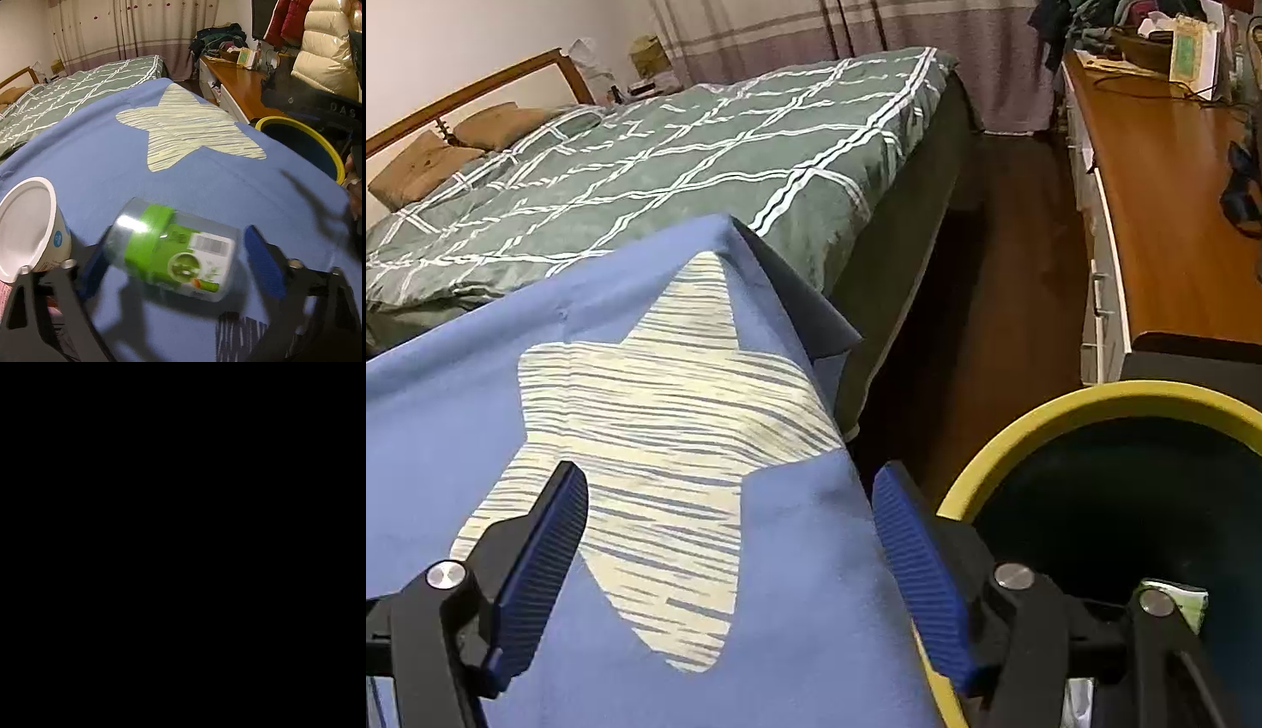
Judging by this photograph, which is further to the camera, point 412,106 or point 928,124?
point 412,106

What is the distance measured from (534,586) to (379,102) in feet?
8.948

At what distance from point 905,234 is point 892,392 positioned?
0.425m

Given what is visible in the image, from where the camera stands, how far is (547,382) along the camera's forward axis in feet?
0.904

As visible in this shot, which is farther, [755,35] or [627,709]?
[755,35]

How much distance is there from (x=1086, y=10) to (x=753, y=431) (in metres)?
1.998

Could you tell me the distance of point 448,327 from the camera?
325mm

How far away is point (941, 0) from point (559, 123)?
6.537 ft

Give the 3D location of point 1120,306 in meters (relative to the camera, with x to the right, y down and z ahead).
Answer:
(0.354, -0.061, 0.527)

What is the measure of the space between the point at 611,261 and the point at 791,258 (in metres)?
0.397

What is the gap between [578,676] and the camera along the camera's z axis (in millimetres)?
144

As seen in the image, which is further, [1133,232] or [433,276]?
[433,276]

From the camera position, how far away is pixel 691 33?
2708mm

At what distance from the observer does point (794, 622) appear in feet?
0.506

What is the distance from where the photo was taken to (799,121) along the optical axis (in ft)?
4.014

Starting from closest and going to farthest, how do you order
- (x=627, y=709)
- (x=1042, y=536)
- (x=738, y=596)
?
1. (x=627, y=709)
2. (x=738, y=596)
3. (x=1042, y=536)

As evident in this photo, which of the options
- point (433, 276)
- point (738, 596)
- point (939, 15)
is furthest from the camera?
point (939, 15)

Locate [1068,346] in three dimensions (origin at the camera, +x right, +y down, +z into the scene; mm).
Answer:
(710, -40, 1342)

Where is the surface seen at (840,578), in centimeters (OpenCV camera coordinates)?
(1.0, 7.1, 16.5)

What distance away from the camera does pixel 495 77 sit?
2.074m

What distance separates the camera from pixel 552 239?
996 mm

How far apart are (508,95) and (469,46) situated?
1.244 ft

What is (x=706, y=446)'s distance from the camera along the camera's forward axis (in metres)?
0.220
